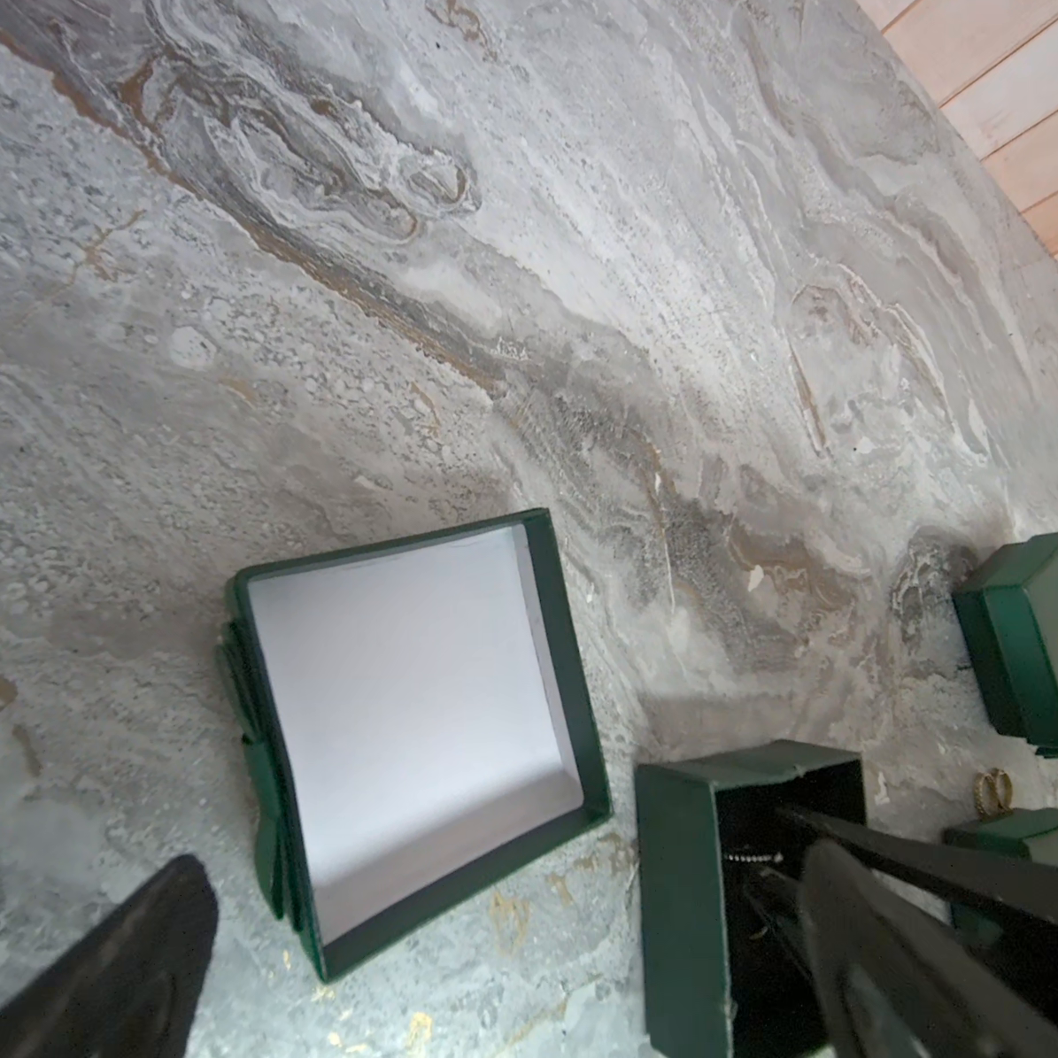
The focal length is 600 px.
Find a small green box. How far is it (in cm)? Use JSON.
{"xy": [1027, 606], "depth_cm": 29.6}
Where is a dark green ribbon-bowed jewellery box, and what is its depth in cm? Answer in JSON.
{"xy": [395, 653], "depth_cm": 16.3}
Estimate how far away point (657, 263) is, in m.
0.240
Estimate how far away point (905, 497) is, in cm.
31.6
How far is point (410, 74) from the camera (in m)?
0.191
